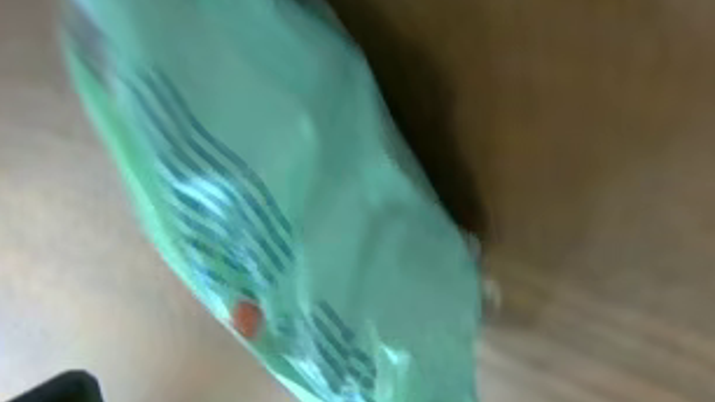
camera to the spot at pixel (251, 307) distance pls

12.7 cm.

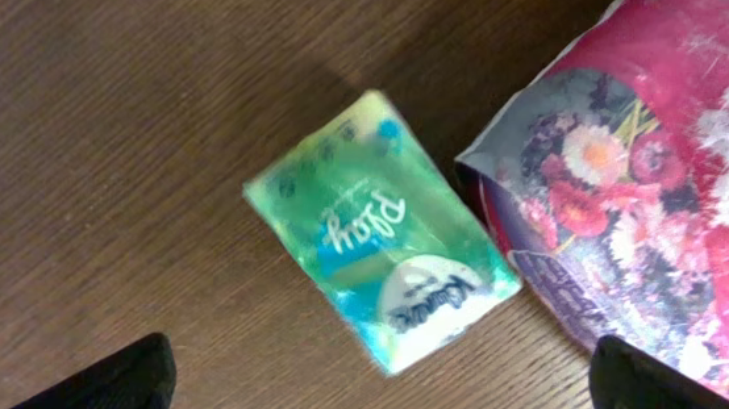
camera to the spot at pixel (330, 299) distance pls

12.8 cm.

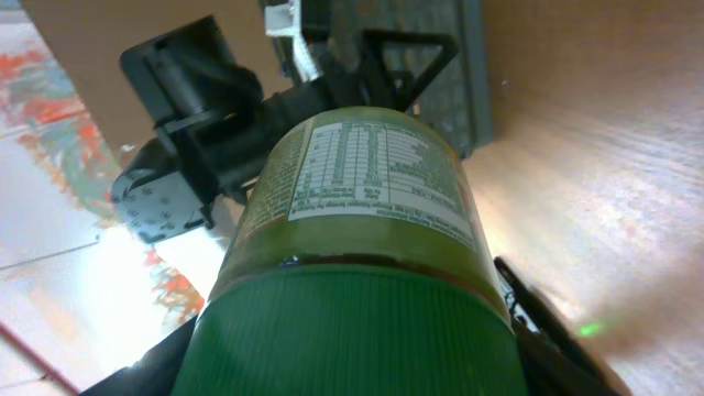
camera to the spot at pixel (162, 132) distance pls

25.9 cm.

